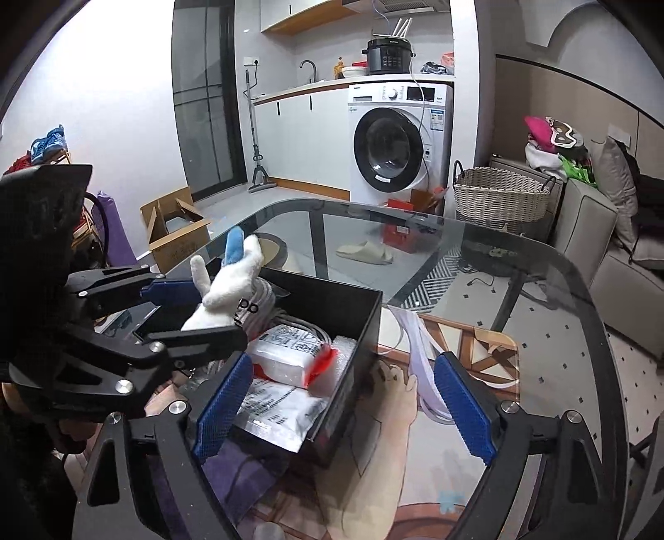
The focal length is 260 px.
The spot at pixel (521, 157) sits 113.1 cm from the camera.
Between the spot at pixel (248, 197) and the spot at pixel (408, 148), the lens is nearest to the spot at pixel (408, 148).
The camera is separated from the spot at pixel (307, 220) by 59.6 cm.
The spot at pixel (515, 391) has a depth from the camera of 18.1 cm.
